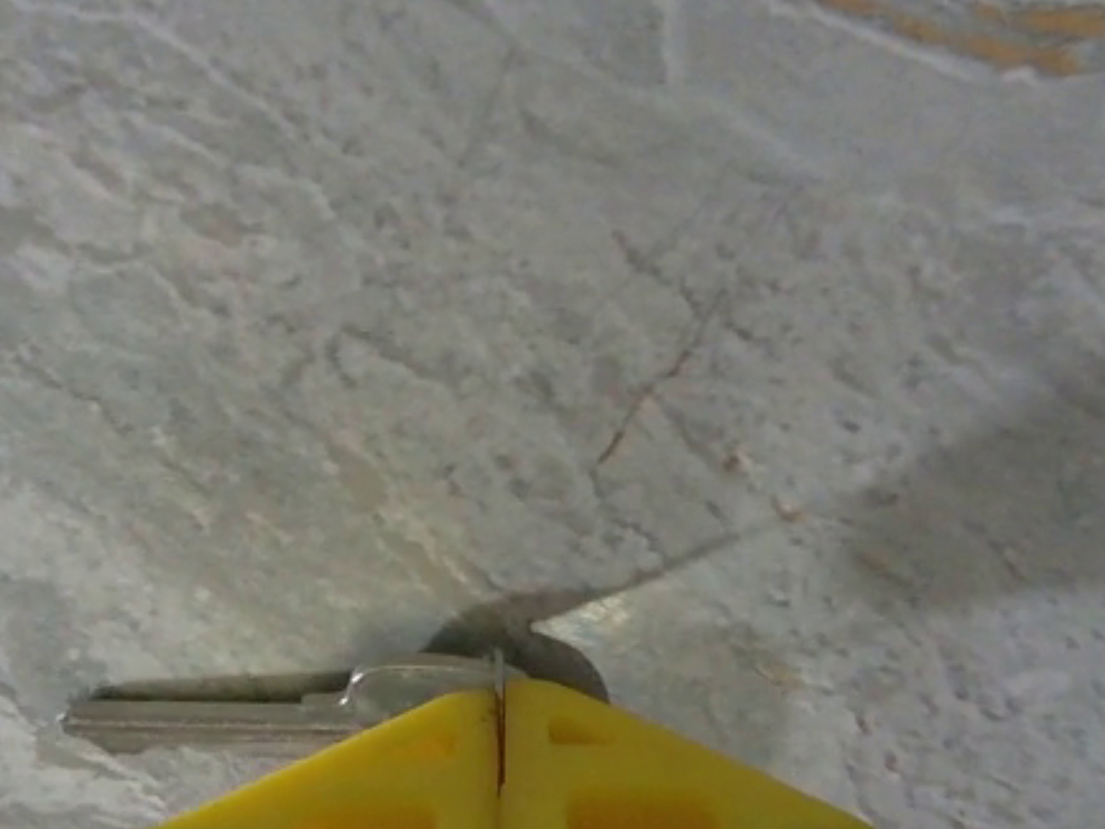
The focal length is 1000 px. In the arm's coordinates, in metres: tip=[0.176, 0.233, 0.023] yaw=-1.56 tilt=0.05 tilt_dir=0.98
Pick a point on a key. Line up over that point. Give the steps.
Key: pixel (218, 715)
Going straight down, the gripper lands at: (502, 653)
Error right in the image ~ -0.031 m
Error up in the image ~ -0.009 m
Image right, in the arm's axes = (cos(yaw), sin(yaw)) = (cos(-1.56), sin(-1.56)) = (0.011, -1.000)
Image up, in the arm's axes = (-sin(yaw), cos(yaw)) = (1.000, 0.011)
Move = error right * image right + error up * image up = -0.031 * (0.011, -1.000) + (-0.009) * (1.000, 0.011) = (-0.009, 0.031) m
Target = tip + move = (0.176, 0.233) + (-0.009, 0.031) = (0.167, 0.264) m
Distance to move = sqrt((-0.009)**2 + 0.031**2) = 0.032 m
Lined up before moving (within 0.02 m)? 0.032 >= 0.02, so no
